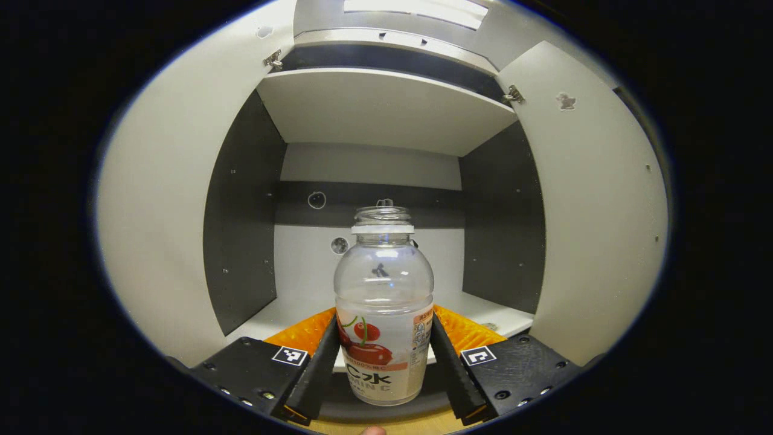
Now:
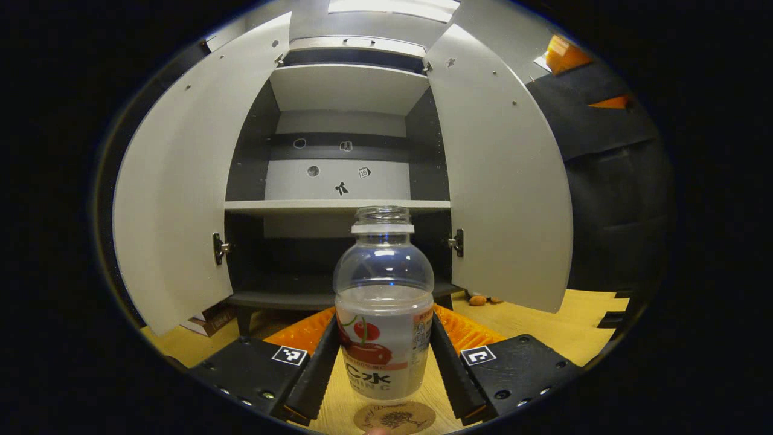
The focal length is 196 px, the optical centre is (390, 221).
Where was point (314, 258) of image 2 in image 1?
hidden
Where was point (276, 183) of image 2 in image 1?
[288, 263]
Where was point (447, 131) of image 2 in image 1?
[551, 224]
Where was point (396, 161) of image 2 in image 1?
[449, 228]
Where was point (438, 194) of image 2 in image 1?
[513, 297]
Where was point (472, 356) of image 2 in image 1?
on the gripper
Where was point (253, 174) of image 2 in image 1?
[251, 266]
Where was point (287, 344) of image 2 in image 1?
on the gripper
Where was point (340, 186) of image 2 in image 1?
hidden
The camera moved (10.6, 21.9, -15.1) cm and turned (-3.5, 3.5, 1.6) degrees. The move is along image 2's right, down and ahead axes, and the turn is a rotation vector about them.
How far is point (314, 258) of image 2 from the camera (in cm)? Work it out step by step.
In image 1: hidden, so can't triangulate
Estimated depth ≈ 55.9 cm
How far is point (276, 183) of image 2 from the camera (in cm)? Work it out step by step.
In image 1: (288, 263)
Lens distortion: too large to triangulate
Estimated depth ≈ 53.9 cm
